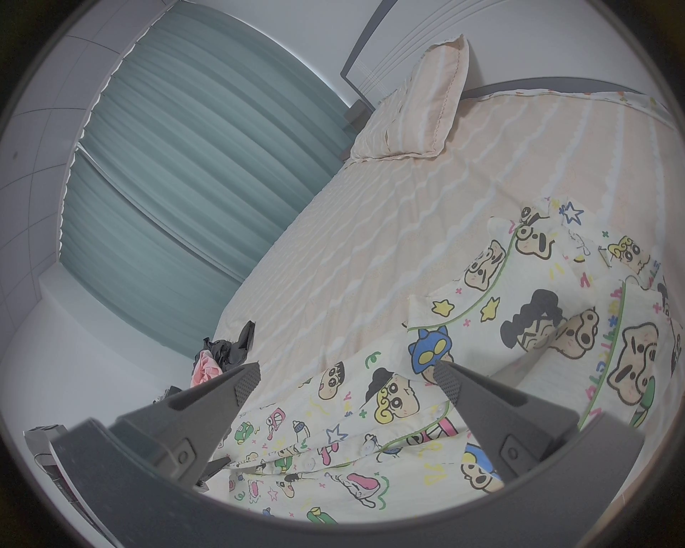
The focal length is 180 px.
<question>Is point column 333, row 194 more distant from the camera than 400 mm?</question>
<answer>Yes.</answer>
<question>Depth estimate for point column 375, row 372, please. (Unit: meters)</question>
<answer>0.177 m.</answer>
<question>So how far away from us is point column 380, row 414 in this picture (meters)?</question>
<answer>0.138 m.</answer>
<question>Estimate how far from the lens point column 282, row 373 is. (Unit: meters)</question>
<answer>0.315 m.</answer>
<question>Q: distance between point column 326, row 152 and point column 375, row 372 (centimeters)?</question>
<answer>158.0 cm.</answer>
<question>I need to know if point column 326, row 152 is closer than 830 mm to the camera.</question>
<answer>No.</answer>
